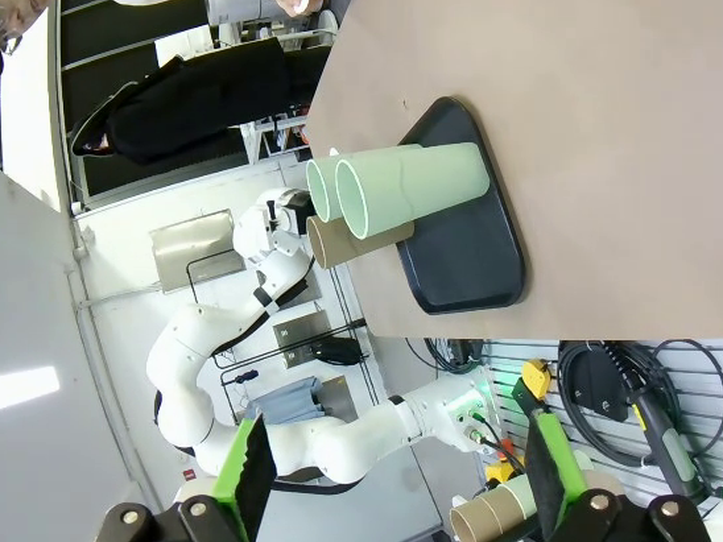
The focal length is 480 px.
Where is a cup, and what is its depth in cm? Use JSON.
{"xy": [384, 189], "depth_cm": 46.9}
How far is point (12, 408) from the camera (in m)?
1.928
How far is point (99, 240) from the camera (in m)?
3.691
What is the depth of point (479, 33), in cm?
45.2
